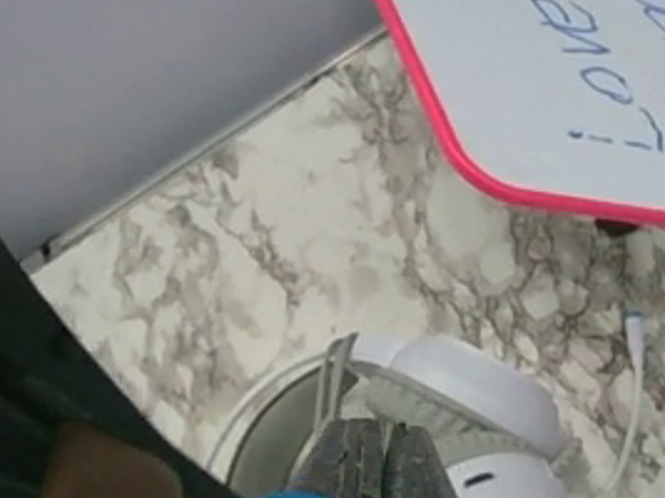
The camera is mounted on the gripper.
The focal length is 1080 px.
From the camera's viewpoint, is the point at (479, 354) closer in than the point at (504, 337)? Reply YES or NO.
YES
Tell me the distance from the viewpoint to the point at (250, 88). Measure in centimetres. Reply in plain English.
It's about 90.7 cm away.
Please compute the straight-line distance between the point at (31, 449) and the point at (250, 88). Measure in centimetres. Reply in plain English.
Around 65.7 cm, point to point.
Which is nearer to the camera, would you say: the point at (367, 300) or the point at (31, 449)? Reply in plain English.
The point at (31, 449) is nearer the lens.
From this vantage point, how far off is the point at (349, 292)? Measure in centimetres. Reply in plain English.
Roughly 72.4 cm from the viewpoint.
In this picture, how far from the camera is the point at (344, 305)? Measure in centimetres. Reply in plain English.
About 71.8 cm.
